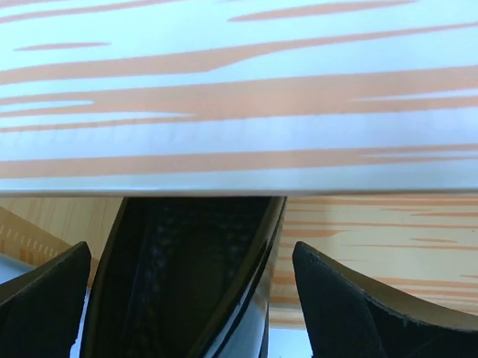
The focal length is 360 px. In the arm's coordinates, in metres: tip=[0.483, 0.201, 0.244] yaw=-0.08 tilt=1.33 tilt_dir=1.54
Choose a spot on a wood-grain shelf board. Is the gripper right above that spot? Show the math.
Wood-grain shelf board: at (196, 92)
Going straight down, the gripper lands at: (190, 251)
Error right in the image: about 0.022 m
Error up in the image: about 0.003 m
Image right, in the arm's axes = (cos(yaw), sin(yaw)) = (cos(-0.08), sin(-0.08)) = (0.997, -0.080)
Image up, in the arm's axes = (-sin(yaw), cos(yaw)) = (0.080, 0.997)
Move = error right * image right + error up * image up = 0.022 * (0.997, -0.080) + 0.003 * (0.080, 0.997) = (0.022, 0.001) m
Target = tip + move = (0.483, 0.201) + (0.022, 0.001) = (0.505, 0.202) m
Length of the move = sqrt(0.022^2 + 0.001^2) = 0.022 m
Lined up (within 0.02 m)? 0.022 >= 0.02, so no
